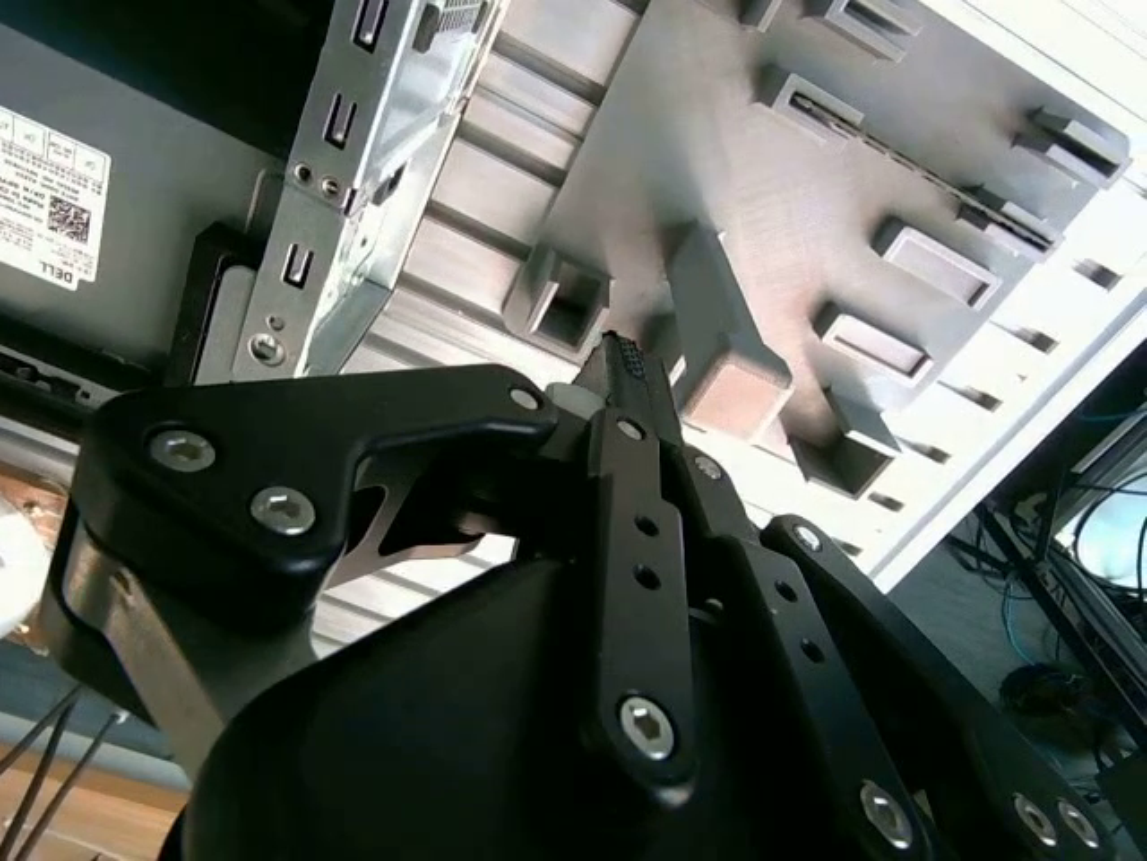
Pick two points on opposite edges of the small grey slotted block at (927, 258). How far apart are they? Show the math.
Real size ≈ 6.3 cm
Opposite edges: (878, 231), (992, 295)
Size in the image = √((992 − 878)² + (295 − 231)²) = 131 px
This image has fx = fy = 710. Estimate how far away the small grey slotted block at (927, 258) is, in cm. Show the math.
Depth = focal length × real size ÷ size in the image = 710 × 6.3 ÷ 131 = 34.1 cm
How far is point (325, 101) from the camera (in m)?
0.15
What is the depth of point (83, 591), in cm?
8.2
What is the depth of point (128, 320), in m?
0.20
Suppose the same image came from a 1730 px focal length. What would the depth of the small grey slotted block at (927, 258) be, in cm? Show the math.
Depth = focal length × real size ÷ size in the image = 1730 × 6.3 ÷ 131 = 83.2 cm
